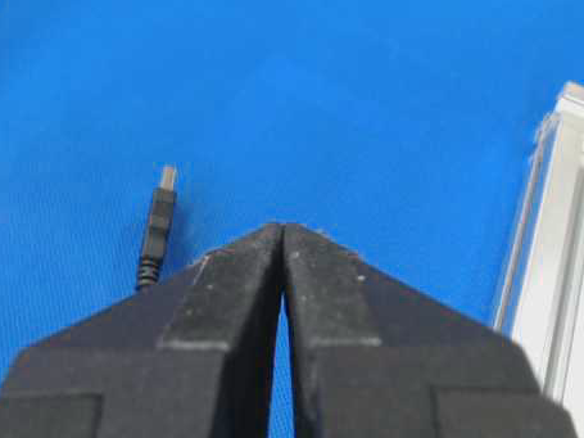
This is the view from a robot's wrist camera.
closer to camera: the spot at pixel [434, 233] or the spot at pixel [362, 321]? The spot at pixel [362, 321]
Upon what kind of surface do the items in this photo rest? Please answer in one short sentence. The items rest upon a blue surface that resembles woven fabric.
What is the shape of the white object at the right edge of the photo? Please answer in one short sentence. The visible part of the white object is long and roughly rectangular, with straight sides.
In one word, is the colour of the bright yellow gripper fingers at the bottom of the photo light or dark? Dark
